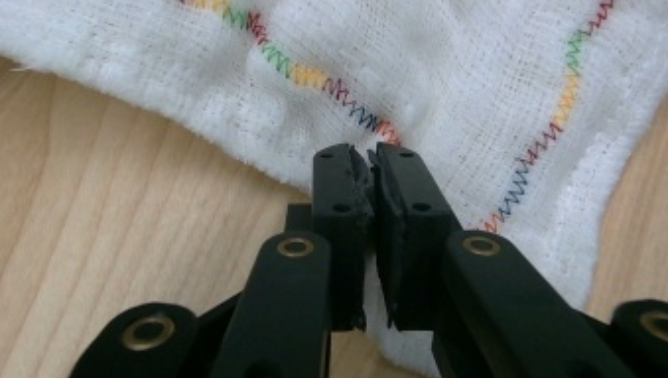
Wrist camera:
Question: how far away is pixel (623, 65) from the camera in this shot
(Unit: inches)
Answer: 4.8 in

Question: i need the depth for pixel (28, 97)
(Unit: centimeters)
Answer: 12.8 cm

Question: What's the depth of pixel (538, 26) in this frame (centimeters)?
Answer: 12.6 cm

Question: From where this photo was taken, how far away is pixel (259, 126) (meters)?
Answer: 0.107 m

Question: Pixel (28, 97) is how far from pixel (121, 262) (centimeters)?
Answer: 6.1 cm

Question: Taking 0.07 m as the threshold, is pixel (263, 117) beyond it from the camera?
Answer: Yes

